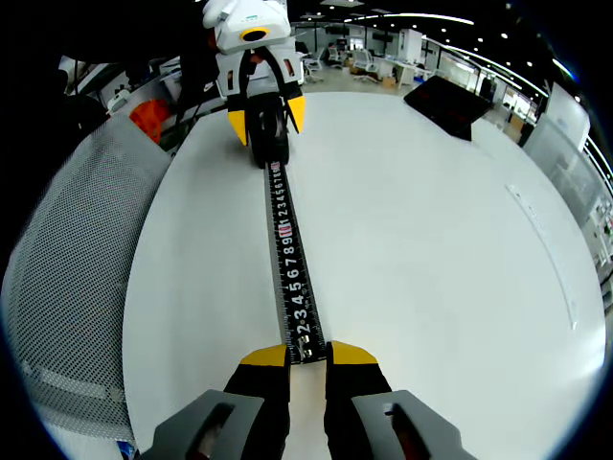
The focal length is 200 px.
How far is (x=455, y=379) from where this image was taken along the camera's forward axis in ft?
0.32

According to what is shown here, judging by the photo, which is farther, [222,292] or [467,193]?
[467,193]

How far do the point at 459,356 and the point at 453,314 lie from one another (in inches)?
1.42

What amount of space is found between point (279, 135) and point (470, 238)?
0.798ft

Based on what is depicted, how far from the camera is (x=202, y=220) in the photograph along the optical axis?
198 millimetres

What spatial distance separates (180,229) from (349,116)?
0.35 meters

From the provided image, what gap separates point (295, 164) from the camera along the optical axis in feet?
0.80

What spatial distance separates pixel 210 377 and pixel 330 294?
4.40 inches

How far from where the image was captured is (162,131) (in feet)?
2.67

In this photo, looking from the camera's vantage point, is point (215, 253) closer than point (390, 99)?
Yes

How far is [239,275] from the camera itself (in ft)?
0.53

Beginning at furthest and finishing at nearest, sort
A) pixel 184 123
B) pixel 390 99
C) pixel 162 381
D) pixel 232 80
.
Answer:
pixel 184 123, pixel 390 99, pixel 232 80, pixel 162 381

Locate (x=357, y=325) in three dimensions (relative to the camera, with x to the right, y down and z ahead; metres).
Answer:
(0.034, 0.058, 0.132)

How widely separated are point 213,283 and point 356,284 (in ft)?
0.39

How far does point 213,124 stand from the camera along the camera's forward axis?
0.38 m

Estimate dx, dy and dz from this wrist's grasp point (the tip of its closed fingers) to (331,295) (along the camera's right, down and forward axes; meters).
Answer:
(0.013, -0.023, 0.021)

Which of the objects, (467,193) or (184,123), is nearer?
(467,193)

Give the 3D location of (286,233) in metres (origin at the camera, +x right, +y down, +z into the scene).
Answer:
(-0.019, -0.009, 0.174)

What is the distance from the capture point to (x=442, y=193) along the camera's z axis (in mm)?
199

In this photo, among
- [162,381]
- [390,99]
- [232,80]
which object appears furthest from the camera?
[390,99]

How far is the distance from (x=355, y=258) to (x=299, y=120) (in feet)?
0.61

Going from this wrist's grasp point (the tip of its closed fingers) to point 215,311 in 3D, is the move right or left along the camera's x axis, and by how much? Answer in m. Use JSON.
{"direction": "left", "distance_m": 0.078}

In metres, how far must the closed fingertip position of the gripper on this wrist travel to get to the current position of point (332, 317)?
0.02

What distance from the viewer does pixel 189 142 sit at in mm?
334

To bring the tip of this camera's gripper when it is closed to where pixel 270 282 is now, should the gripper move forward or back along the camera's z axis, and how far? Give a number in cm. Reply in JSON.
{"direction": "forward", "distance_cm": 3.0}

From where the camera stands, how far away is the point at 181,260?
0.17m

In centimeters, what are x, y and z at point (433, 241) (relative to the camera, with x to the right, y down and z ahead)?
(11.7, -0.2, 16.5)
